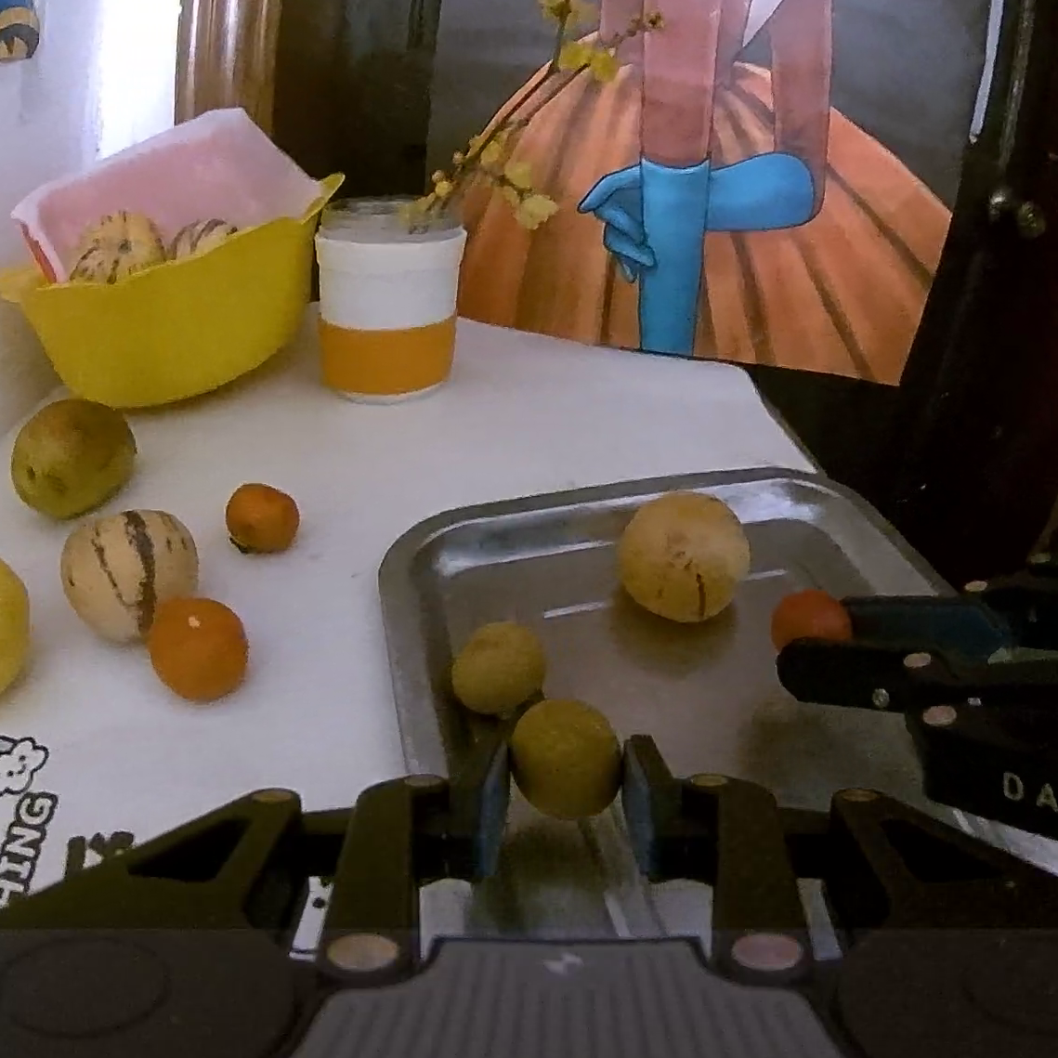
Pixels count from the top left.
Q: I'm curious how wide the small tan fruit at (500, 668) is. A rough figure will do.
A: 27 mm
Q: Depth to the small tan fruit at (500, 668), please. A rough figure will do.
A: 197 mm
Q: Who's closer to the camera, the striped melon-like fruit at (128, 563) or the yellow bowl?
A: the striped melon-like fruit
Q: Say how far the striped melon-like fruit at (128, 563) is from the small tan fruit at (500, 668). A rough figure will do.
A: 122 mm
